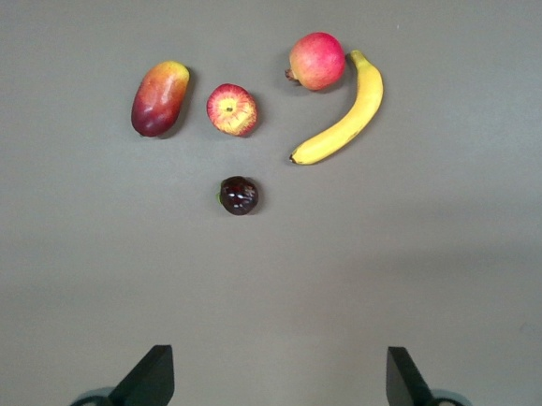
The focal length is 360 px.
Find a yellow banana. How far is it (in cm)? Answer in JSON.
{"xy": [346, 116], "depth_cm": 54.3}
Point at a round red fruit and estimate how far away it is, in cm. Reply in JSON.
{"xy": [317, 61], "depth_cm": 49.5}
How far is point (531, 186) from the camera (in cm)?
57.0
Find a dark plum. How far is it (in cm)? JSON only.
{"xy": [239, 195], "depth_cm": 54.6}
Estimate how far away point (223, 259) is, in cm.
61.7
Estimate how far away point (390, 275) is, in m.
0.606
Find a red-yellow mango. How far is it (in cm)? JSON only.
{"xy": [160, 98], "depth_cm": 52.7}
